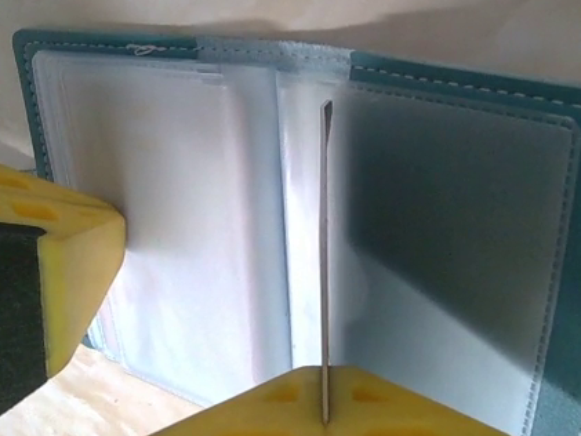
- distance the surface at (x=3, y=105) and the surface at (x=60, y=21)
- 3.9 cm
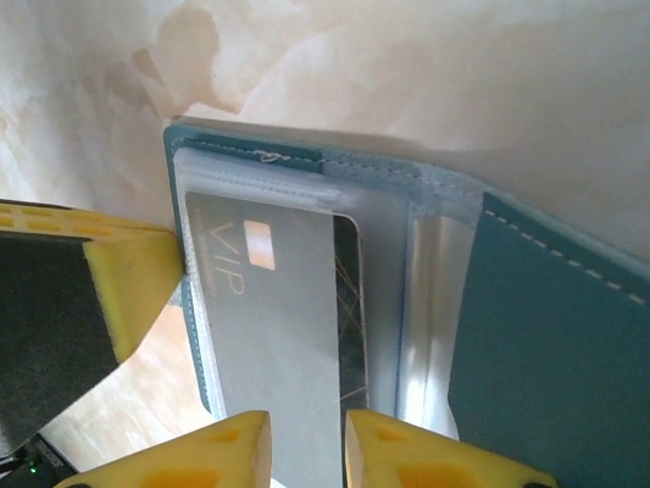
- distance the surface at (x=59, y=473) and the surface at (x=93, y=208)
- 29.6 cm
